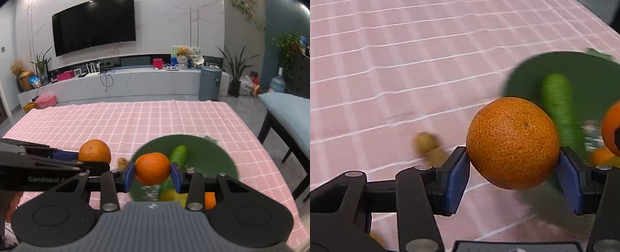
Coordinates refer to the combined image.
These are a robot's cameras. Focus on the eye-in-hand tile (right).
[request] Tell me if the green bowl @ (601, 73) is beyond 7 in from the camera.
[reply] yep
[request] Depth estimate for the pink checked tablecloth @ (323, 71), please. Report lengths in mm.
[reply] 356 mm
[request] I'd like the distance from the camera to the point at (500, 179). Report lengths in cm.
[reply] 14.8 cm
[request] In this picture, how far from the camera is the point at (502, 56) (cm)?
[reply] 41.6 cm
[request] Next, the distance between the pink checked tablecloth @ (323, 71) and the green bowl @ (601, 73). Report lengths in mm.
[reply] 320 mm
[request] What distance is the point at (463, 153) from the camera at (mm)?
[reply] 153 mm
